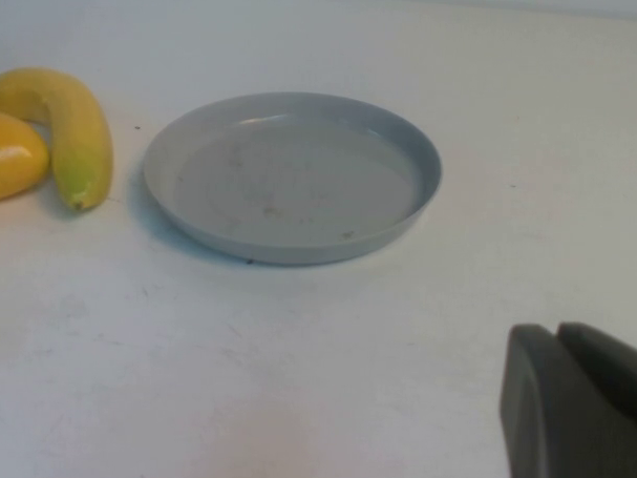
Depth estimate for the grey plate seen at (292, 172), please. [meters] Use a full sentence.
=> The distance between the lens and the grey plate seen at (292, 172) is 0.435 meters.
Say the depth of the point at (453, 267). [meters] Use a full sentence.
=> The camera sees the point at (453, 267) at a depth of 0.367 meters.
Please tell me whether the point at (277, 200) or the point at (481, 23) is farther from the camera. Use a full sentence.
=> Of the point at (277, 200) and the point at (481, 23), the one with the larger depth is the point at (481, 23).
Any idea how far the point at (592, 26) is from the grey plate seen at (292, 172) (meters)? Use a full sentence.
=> The segment joining the point at (592, 26) and the grey plate seen at (292, 172) has a length of 0.450 meters.
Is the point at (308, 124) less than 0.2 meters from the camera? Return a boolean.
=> false
